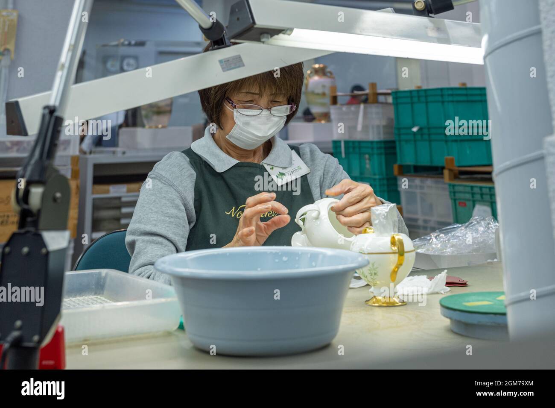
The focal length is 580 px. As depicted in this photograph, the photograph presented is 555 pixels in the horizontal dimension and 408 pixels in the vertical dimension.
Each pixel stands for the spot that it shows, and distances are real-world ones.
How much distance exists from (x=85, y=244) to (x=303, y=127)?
1.99m

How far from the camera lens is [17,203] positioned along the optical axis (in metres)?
0.55

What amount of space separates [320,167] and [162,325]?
1057mm

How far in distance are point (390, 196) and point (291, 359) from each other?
352 cm

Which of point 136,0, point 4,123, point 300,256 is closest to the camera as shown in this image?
point 300,256

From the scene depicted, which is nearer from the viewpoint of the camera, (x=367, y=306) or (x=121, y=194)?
(x=367, y=306)

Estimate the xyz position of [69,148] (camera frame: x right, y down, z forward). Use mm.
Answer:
(-1257, -338, 3529)

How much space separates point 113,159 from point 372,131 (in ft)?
5.83

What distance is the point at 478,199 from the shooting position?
3129mm

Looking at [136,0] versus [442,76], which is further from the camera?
[136,0]

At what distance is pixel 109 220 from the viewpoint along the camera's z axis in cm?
392

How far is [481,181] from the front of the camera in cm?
326

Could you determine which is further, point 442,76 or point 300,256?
point 442,76

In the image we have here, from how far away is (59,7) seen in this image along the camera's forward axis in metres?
4.19

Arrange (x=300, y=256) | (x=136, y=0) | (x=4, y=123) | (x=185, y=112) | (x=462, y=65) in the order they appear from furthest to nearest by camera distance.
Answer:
(x=136, y=0)
(x=185, y=112)
(x=462, y=65)
(x=4, y=123)
(x=300, y=256)

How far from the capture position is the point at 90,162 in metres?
3.72

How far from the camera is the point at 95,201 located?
3.82m

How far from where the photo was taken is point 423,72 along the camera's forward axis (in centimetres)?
477

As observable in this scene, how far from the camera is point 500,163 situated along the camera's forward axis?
0.63m

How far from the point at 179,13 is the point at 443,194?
5693 mm

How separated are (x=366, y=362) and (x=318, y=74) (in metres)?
4.13

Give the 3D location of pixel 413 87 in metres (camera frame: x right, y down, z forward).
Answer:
(0.91, -0.78, 3.94)

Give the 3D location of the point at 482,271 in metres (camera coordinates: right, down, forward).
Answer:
(0.47, 0.16, 1.35)
